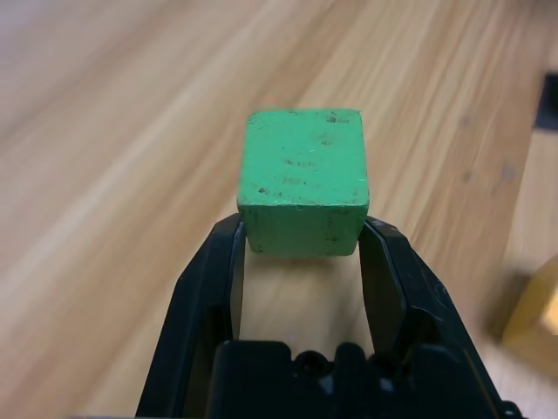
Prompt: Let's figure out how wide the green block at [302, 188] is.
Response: Approx. 3.9cm.

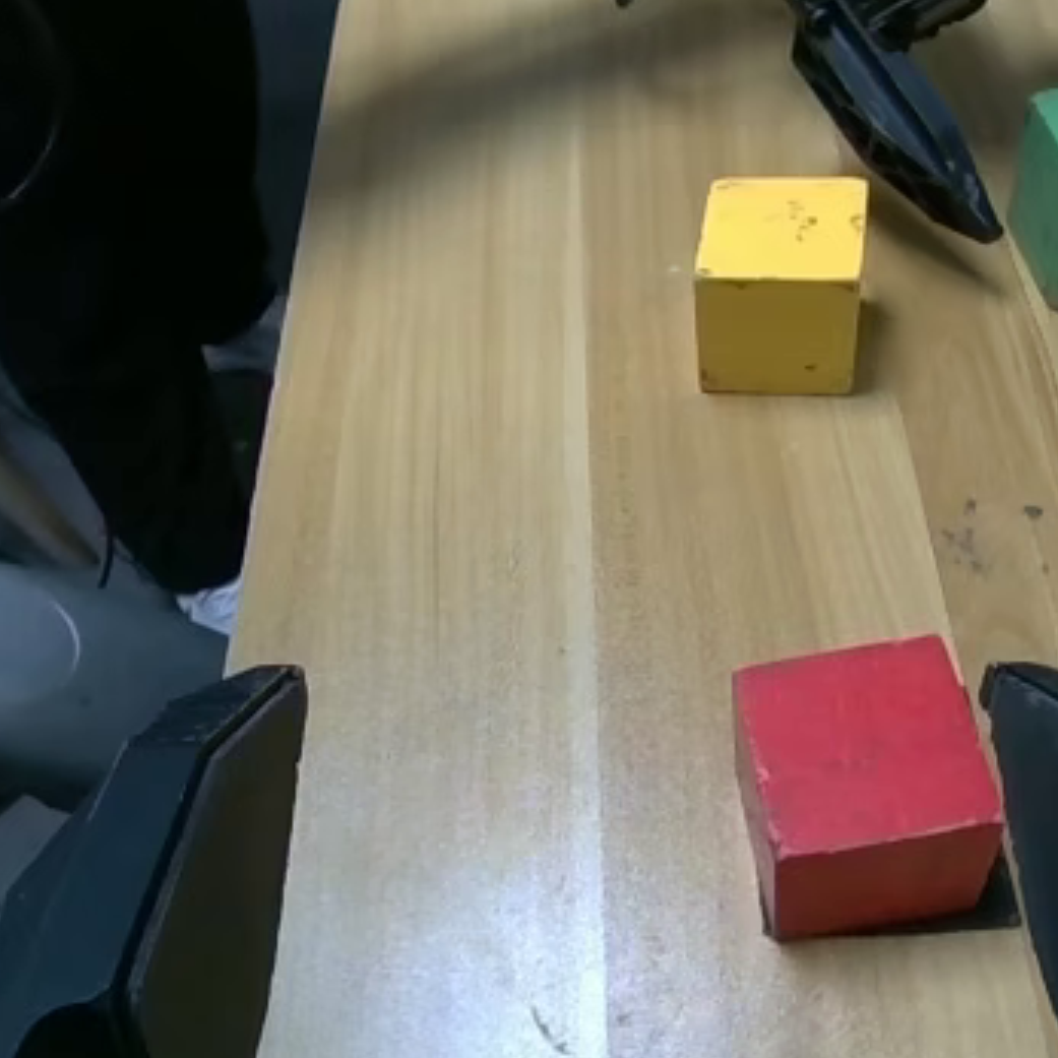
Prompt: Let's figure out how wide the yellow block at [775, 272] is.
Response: Approx. 3.8cm.

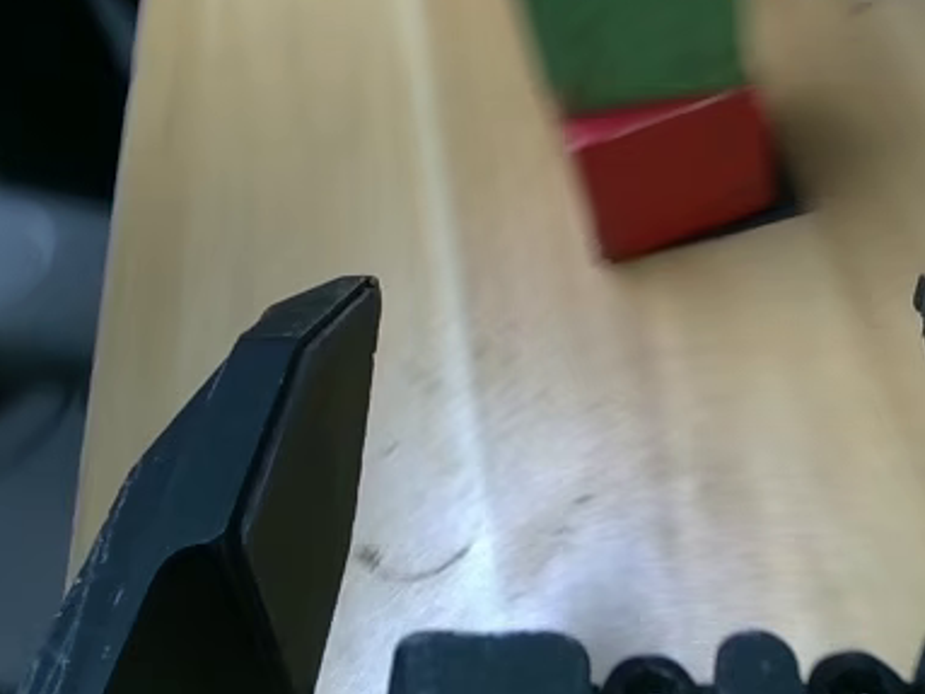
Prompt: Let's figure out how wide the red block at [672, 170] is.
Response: Approx. 3.8cm.

